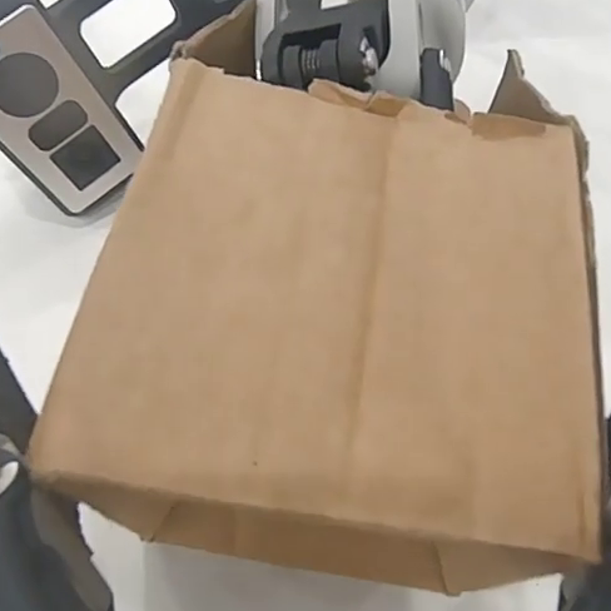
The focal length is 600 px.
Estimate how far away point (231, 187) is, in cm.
10.4
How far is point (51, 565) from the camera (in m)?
0.07
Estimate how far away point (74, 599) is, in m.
0.07
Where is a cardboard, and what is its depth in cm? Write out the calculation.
Pixel: (332, 348)
Edges: (102, 253), (597, 349)
Apparent size = √((597 − 102)² + (349 − 253)²) = 504 px
Physical size ≈ 8.2 cm
Distance from the camera = focal length × physical size / apparent size = 600 × 8.2 / 504 = 9.8 cm
